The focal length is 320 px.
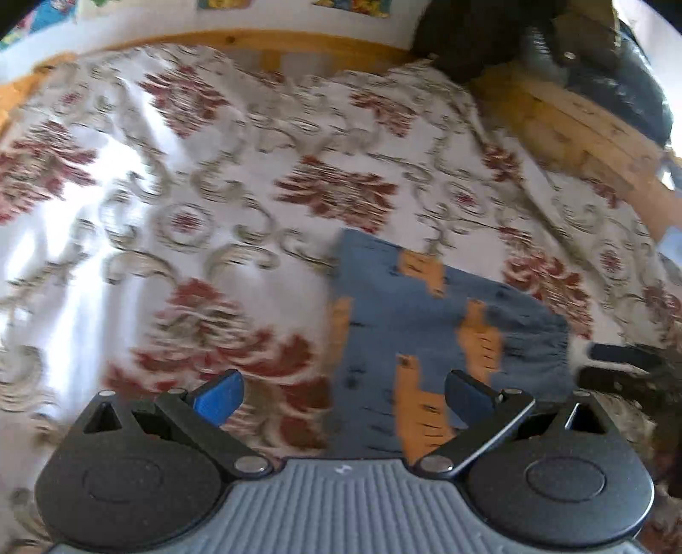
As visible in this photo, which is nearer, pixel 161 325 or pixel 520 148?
pixel 161 325

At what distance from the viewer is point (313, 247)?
0.314 metres

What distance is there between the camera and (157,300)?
0.221 metres

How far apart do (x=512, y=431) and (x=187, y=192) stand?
1.228ft

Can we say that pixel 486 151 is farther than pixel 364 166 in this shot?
Yes

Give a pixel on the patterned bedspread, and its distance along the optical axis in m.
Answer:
(179,222), 0.281 m

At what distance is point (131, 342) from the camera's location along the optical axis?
0.191 meters

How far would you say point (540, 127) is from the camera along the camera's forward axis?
59.5 centimetres

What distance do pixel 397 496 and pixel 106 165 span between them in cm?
37.4

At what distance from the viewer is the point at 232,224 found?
309 millimetres

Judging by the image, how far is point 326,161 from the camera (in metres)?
0.460

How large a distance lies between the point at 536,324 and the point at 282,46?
2.533 ft

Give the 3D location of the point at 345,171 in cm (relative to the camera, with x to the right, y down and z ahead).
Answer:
(0.0, -18.6, 44.4)

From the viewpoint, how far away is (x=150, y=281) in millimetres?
228

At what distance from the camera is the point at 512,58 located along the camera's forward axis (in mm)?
516

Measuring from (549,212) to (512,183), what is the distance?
3.68 inches

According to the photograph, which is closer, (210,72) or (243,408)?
(243,408)

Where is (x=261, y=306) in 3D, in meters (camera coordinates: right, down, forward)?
(-0.067, 0.008, 0.250)
